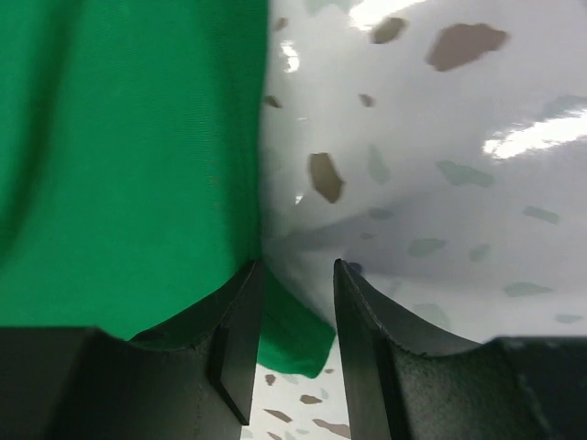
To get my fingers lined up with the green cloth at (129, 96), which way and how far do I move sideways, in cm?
Centering the tool tip on the green cloth at (129, 96) calls for a sideways translation of 7.0 centimetres to the left.
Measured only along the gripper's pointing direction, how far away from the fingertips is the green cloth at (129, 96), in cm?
Along the gripper's pointing direction, the green cloth at (129, 96) lies ahead of the fingertips by 5.4 centimetres.
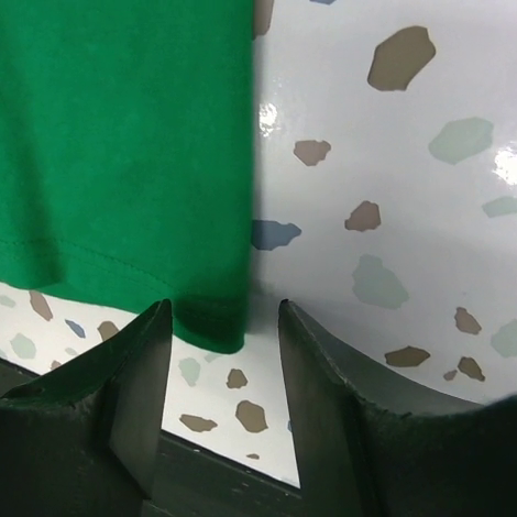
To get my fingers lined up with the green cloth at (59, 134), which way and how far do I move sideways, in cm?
Centering the tool tip on the green cloth at (59, 134) calls for a sideways translation of 5.7 centimetres to the left.
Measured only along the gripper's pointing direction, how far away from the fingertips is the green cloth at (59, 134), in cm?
Along the gripper's pointing direction, the green cloth at (59, 134) lies ahead of the fingertips by 4.5 centimetres.
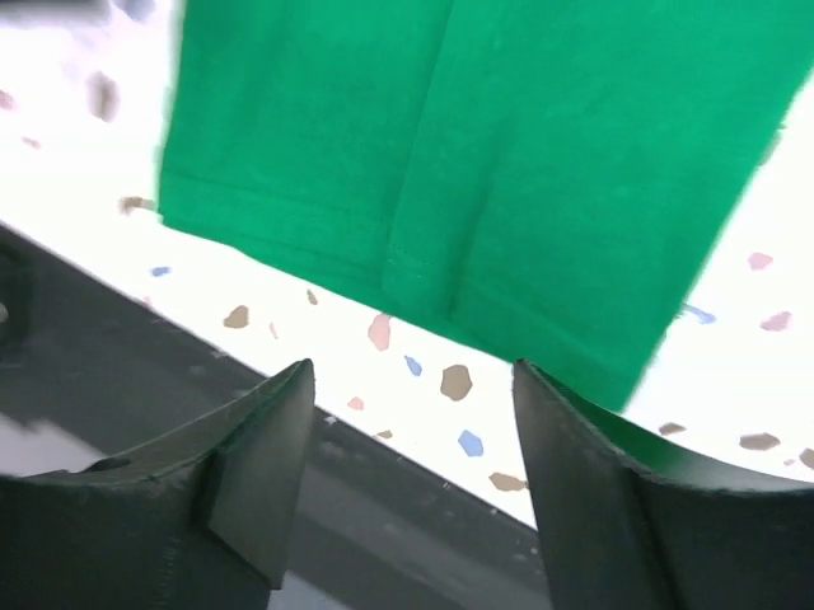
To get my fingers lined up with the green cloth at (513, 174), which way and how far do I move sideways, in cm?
Centering the tool tip on the green cloth at (513, 174) calls for a sideways translation of 3.6 centimetres to the right.
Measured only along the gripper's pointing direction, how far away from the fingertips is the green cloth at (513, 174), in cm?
Along the gripper's pointing direction, the green cloth at (513, 174) lies ahead of the fingertips by 7.5 centimetres.
